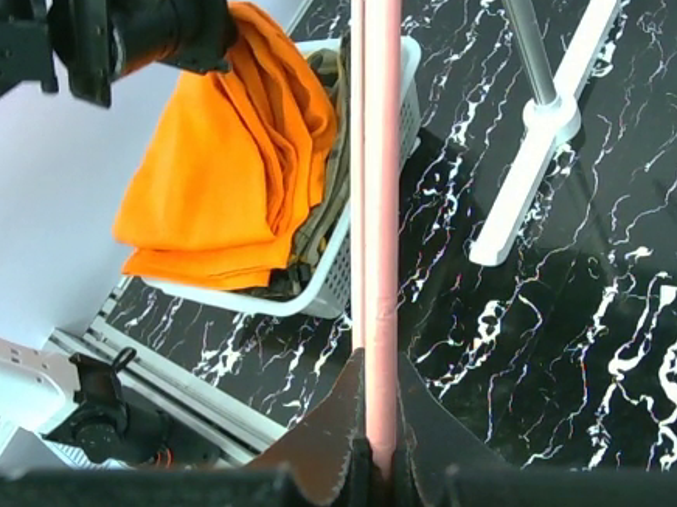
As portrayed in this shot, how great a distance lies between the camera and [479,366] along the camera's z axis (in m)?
0.557

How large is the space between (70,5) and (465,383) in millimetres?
426

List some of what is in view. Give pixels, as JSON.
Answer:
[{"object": "bare pink wire hanger", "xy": [379, 135]}]

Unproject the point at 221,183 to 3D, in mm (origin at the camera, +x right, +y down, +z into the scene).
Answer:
(-111, -66, 594)

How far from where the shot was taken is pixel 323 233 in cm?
58.5

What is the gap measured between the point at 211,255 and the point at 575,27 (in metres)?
0.492

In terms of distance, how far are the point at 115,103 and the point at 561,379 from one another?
0.732 metres

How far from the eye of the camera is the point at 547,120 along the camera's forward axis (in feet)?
2.030

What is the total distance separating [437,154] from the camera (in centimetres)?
71.5

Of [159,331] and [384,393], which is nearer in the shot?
[384,393]

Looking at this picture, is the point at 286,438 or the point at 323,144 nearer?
the point at 286,438

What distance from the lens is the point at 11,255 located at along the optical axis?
34.01 inches

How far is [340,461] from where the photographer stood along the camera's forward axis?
0.078 m

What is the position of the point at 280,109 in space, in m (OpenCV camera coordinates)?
(-0.053, -0.135, 0.582)

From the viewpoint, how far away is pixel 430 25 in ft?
2.750

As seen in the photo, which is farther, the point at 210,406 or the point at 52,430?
the point at 210,406

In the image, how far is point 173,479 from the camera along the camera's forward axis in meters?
0.034

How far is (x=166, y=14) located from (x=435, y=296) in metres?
0.353
